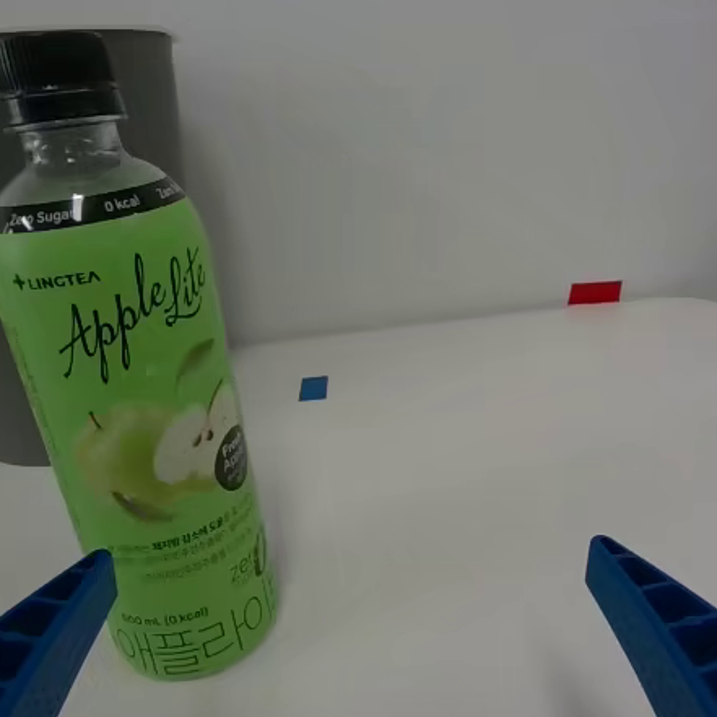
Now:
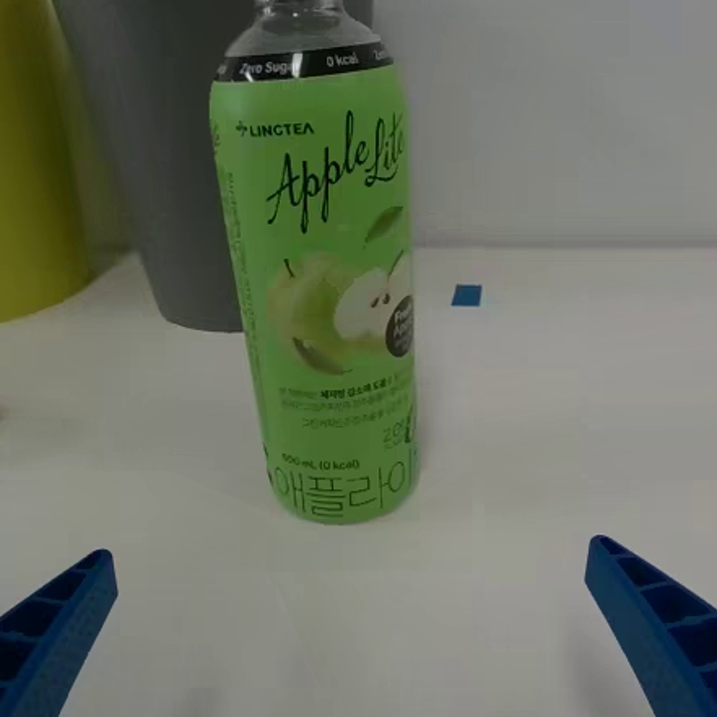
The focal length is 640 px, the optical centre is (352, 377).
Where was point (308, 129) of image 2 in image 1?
[93, 277]
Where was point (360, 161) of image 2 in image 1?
[157, 303]
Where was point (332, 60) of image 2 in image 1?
[111, 205]
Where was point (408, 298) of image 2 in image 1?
[236, 428]
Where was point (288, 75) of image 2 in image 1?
[64, 224]
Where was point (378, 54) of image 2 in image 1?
[162, 192]
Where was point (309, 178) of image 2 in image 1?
[103, 326]
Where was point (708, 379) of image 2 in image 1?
[547, 446]
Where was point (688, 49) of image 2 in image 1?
[481, 141]
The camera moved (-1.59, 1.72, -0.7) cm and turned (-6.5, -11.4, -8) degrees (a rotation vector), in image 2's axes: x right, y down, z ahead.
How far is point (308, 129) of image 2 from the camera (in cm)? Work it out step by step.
Same point in image 1: (93, 277)
Lens distortion: small
With the camera's turn undone = (93, 277) rotated by (6.5, 11.4, 8) degrees = (247, 183)
Shift in x = 247 - 308 = -61 px
Pixels from centre = 247 - 352 = -105 px
Depth = (focal length · move right - pixels from centre · move ahead) / shift = (640 · (-1.59) - (-105) · (-0.7)) / (-61) = (-1017.6 - 73.5) / (-61) = -1091.1 / (-61) = 17.9 cm
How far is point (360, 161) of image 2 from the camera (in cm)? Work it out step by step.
Same point in image 1: (157, 303)
Lens distortion: small
With the camera's turn undone = (157, 303) rotated by (6.5, 11.4, 8) degrees = (304, 215)
Shift in x = 304 - 360 = -56 px
Pixels from centre = 304 - 352 = -48 px
Depth = (focal length · move right - pixels from centre · move ahead) / shift = (640 · (-1.59) - (-48) · (-0.7)) / (-56) = (-1017.6 - 33.6) / (-56) = -1051.2 / (-56) = 18.8 cm
